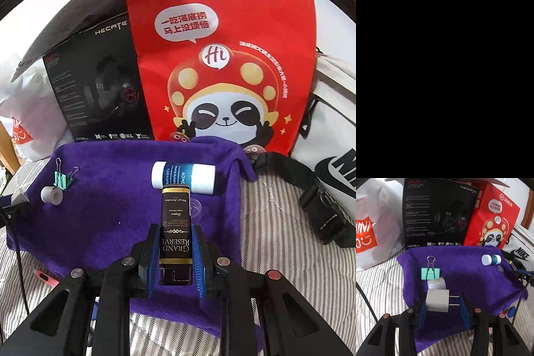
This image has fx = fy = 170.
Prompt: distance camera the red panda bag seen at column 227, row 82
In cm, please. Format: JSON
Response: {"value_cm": 17.5}

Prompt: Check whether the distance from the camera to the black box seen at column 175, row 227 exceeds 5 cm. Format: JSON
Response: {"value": true}

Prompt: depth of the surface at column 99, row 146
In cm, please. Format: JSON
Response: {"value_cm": 26.3}

